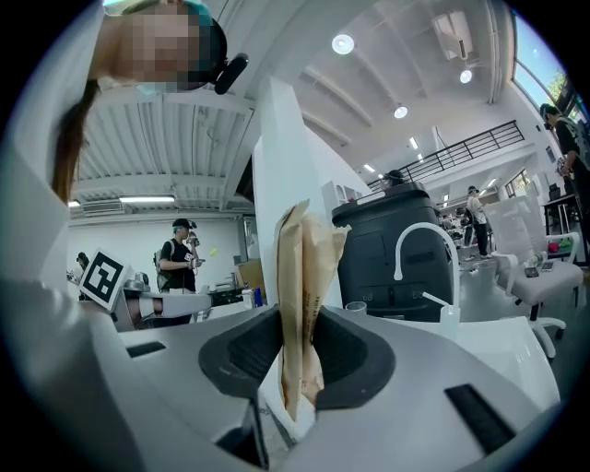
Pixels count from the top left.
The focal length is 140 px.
<question>The upright tan toothbrush packet at (301, 268): more than 3 cm from the lens or not? Return a boolean.</question>
<answer>true</answer>
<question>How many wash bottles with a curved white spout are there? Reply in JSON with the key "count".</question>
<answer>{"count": 1}</answer>
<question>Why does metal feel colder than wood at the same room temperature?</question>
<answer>Metal conducts heat away from your skin faster than wood does.</answer>
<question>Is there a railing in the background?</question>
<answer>Yes, there is a dark railing along the upper level in the background.</answer>
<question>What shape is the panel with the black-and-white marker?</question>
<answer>The panel with the marker is square.</answer>
